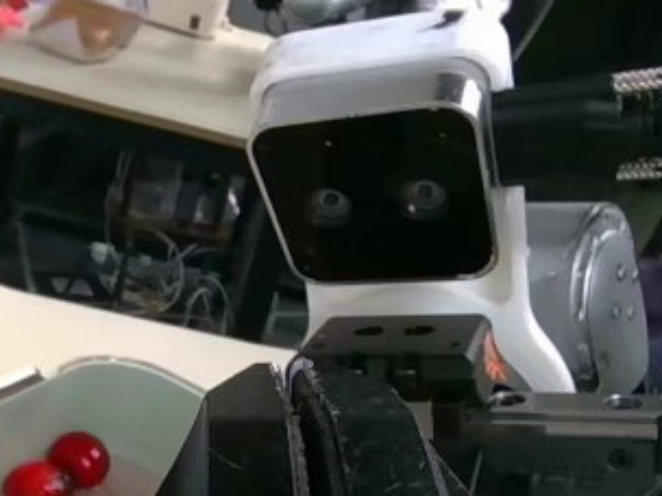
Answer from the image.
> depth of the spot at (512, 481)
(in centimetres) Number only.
15.8
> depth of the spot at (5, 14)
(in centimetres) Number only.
143.2
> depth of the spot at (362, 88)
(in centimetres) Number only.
15.5
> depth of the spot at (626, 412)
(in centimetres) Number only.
15.3
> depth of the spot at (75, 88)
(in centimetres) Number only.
120.2
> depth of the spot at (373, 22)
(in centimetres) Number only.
16.9
